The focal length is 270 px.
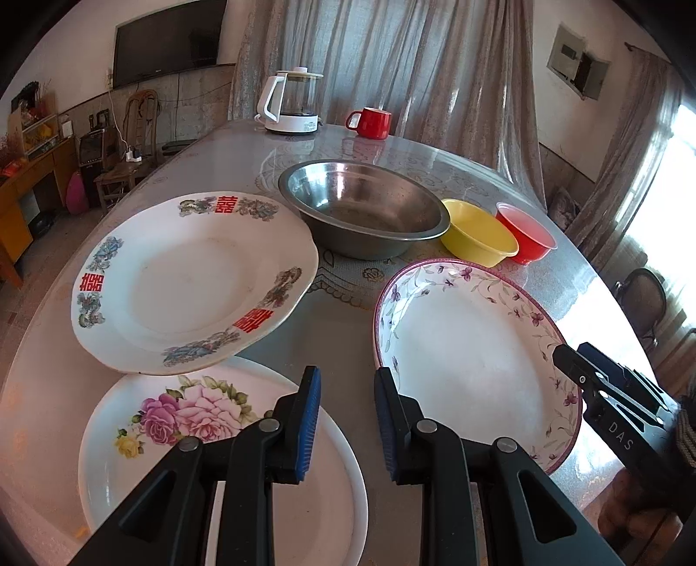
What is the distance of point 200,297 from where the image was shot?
7.27 inches

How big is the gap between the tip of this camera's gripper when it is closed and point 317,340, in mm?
59

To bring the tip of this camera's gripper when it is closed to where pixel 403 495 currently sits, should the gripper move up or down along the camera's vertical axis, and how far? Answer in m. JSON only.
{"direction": "down", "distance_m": 0.076}

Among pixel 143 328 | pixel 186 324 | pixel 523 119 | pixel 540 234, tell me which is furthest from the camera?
pixel 523 119

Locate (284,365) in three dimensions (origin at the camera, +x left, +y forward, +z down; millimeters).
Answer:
(40, 167, 40)

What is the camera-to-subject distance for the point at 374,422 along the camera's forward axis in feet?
0.50

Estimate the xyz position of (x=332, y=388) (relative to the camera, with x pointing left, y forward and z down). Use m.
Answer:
(0.008, 0.163, 0.053)

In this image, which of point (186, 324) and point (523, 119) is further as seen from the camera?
point (523, 119)

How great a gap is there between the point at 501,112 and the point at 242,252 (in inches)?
75.69

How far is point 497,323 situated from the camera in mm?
223

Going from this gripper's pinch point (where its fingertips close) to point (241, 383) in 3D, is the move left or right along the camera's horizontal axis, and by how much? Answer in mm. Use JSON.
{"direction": "left", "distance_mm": 57}

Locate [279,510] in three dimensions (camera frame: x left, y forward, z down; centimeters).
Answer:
(3.4, 10.3, 10.4)

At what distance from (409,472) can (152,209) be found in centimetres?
28.1

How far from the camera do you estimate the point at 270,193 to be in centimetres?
31.6

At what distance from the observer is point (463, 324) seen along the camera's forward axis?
214mm

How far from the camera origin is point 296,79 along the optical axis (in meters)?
0.44

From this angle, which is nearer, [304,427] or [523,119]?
[304,427]

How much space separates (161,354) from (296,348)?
0.09 metres

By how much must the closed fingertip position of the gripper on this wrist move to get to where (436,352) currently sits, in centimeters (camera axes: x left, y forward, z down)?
(-6.7, 5.8, 0.1)

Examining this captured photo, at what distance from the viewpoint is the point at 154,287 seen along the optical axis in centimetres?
17.5

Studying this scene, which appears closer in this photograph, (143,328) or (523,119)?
(143,328)

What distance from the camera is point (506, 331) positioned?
0.22 meters

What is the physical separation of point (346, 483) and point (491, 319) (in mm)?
196

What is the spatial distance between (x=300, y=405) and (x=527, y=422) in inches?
7.20

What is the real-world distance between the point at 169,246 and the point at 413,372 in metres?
0.23

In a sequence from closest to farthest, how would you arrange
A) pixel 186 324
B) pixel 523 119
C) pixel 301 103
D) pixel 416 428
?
1. pixel 416 428
2. pixel 186 324
3. pixel 301 103
4. pixel 523 119

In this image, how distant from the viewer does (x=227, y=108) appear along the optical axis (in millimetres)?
1375
